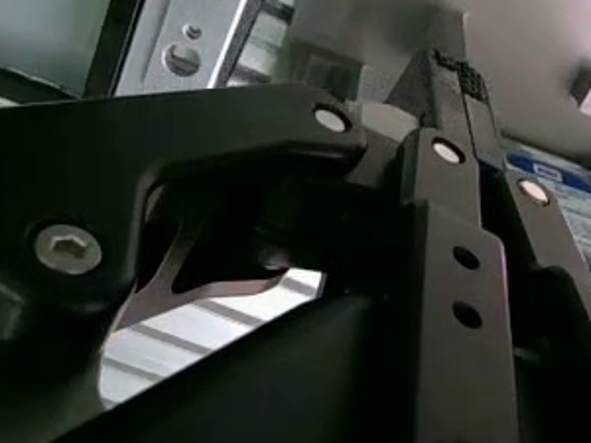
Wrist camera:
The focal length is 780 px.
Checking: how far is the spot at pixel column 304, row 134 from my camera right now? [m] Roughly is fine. 0.11
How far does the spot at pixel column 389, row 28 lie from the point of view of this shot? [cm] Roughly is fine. 36
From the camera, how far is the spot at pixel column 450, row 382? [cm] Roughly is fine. 7
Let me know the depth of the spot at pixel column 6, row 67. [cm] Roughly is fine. 23
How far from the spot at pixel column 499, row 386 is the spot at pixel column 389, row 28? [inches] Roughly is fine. 12
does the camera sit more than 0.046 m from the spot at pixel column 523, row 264 Yes.
